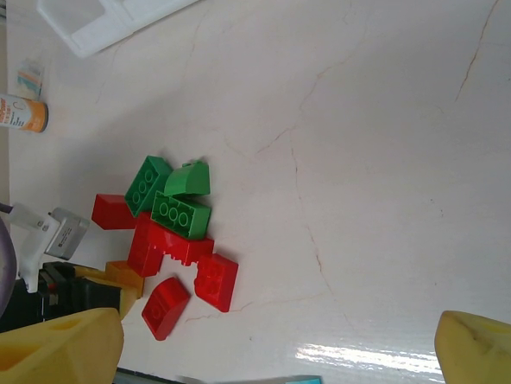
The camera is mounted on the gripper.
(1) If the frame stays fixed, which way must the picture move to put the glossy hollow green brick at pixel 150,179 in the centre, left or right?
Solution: right
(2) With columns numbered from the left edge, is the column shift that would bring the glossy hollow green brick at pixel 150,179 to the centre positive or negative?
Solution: positive
